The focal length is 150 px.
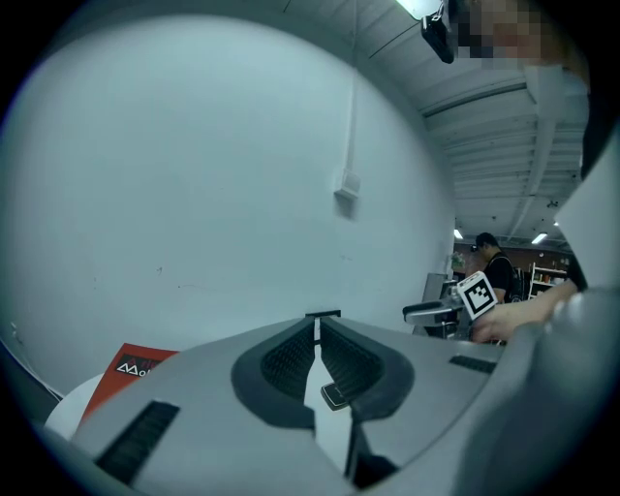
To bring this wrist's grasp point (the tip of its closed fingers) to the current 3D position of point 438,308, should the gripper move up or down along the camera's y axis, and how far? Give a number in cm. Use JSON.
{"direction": "down", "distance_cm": 8.2}

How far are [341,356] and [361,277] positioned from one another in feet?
1.866

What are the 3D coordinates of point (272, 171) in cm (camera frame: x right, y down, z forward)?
(-11.4, -22.2, 39.7)

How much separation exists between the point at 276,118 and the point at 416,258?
1.062 metres

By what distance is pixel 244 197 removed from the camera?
369 millimetres

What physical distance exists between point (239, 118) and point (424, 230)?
1.212 metres

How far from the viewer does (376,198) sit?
61.5 centimetres

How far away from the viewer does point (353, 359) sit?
68 millimetres

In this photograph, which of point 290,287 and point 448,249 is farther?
point 448,249

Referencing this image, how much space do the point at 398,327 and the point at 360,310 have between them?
0.507 metres

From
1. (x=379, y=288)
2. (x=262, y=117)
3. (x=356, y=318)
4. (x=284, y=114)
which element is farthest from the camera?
(x=379, y=288)

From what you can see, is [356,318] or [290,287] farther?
[356,318]

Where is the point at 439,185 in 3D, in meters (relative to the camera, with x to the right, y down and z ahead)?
(1.214, -0.585, 1.069)

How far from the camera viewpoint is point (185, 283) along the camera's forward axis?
0.310 metres

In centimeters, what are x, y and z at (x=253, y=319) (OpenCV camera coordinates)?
(-17.7, 22.0, 40.2)

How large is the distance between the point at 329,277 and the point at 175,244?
487 millimetres

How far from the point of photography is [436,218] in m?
1.029

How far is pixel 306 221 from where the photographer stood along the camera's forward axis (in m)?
0.463

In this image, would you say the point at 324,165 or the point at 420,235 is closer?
the point at 324,165

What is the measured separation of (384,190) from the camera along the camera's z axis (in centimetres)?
63.9

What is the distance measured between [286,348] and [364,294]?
24.66 inches

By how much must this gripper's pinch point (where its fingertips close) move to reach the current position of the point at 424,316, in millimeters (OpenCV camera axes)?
(224, 89, 130)

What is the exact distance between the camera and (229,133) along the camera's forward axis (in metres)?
0.323

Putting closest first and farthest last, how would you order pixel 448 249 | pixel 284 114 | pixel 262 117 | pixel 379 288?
pixel 262 117 → pixel 284 114 → pixel 379 288 → pixel 448 249

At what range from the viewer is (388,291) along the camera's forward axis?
72.4cm

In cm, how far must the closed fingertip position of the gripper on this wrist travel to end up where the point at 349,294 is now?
51.2

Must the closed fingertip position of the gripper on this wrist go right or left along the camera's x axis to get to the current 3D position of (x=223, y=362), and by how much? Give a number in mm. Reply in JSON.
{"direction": "left", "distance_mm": 49}
